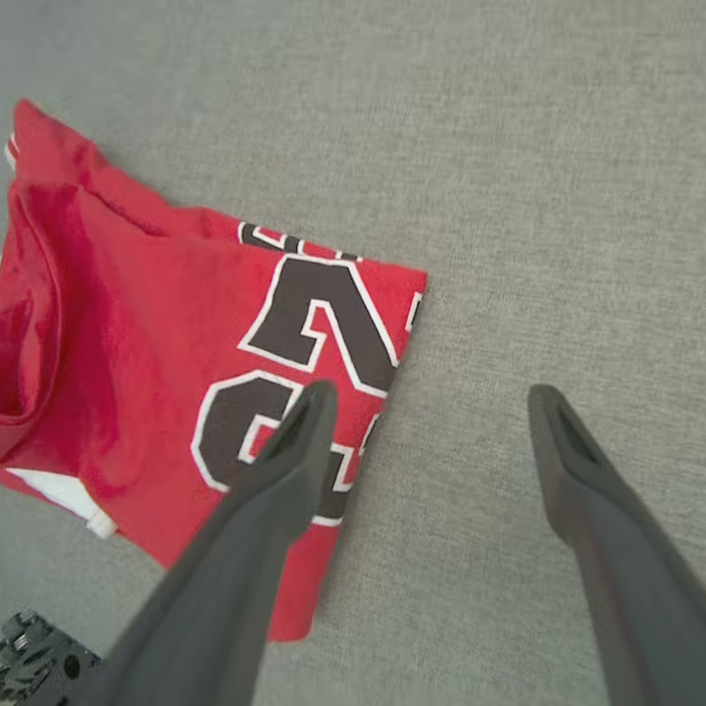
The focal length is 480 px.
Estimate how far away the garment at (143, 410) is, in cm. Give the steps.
Physical size: about 14.9 cm
Edge pixels: (93, 528), (228, 215)
Size in the image = sqrt((228 - 93)^2 + (528 - 215)^2) = 341 px
Distance from the camera = focal length * physical size / size in the image = 480 * 14.9 / 341 = 21.0 cm
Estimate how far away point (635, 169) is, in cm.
16.5
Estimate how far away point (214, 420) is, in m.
0.166
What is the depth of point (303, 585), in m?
0.173
